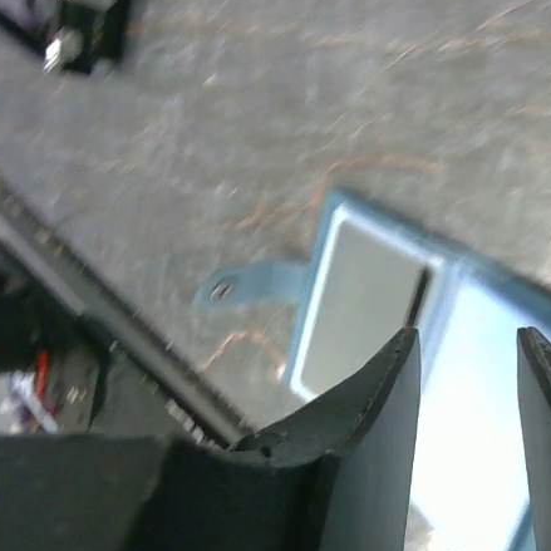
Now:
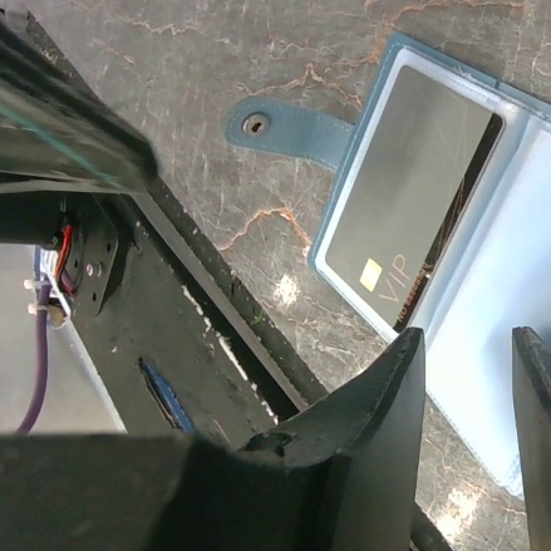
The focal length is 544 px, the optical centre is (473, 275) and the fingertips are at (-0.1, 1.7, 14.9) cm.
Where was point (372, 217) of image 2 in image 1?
[335, 348]
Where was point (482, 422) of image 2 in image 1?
[443, 499]
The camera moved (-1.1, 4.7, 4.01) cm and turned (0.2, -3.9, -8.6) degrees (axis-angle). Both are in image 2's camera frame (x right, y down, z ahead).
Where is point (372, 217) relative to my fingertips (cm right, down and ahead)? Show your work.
Same point in image 1: (335, 348)
Lens distortion: small
Without the rotation = (335, 348) rotated by (-0.2, 3.9, 8.6) degrees = (364, 330)
Disparity in y = 330 - 217 = 113 px
Pixels from centre = 330 - 275 = 55 px
Depth = (focal length · move down - pixels from centre · move ahead) / disparity = (544 · 4.7 - 55 · 4.01) / 113 = (2556.8 - 220.55) / 113 = 2336.25 / 113 = 20.7 cm
Right of the camera = (x - centre x) · depth / focal length = (372 - 473) · 20.7 / 544 = -3.8 cm
Down from the camera = (y - centre y) · depth / focal length = (217 - 275) · 20.7 / 544 = -2.2 cm
From the fingertips = (right, down, depth) - fingertips = (-3.8, -2.2, 20.7) - (-0.1, 1.7, 14.9) = (-3.7, -3.9, 5.8) cm
Is that point where the fingertips would close? no
